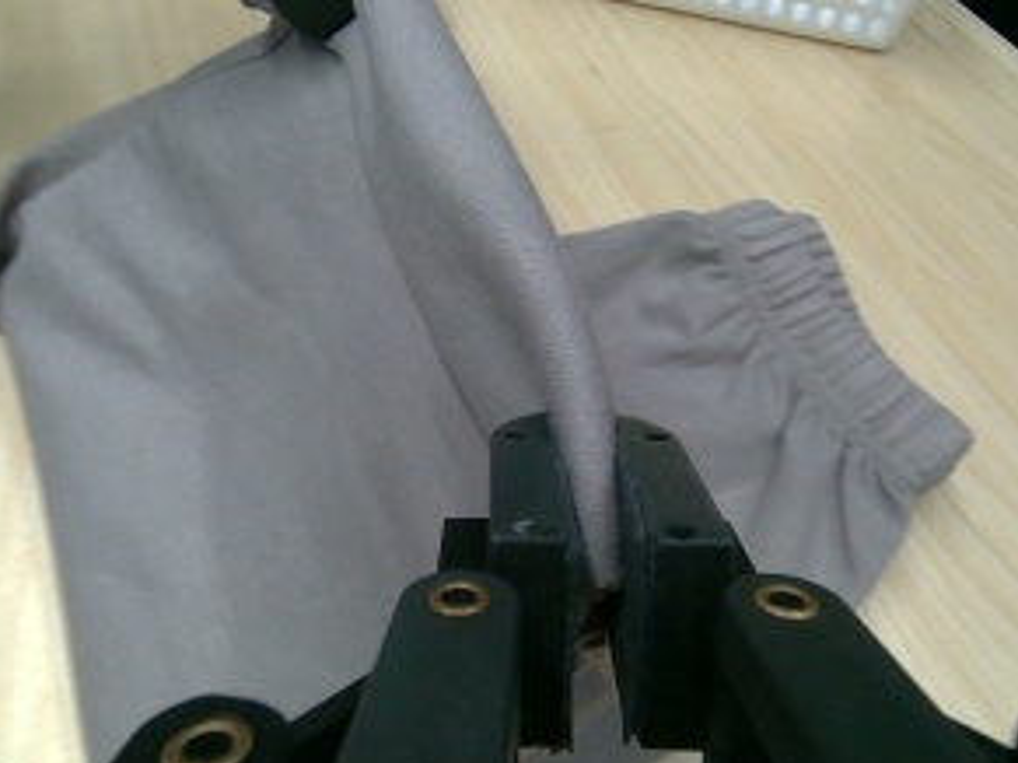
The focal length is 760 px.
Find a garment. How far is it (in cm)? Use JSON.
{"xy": [243, 463], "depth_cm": 22.6}
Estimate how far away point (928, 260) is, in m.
0.330
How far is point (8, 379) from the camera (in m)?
0.252
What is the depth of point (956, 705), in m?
0.223
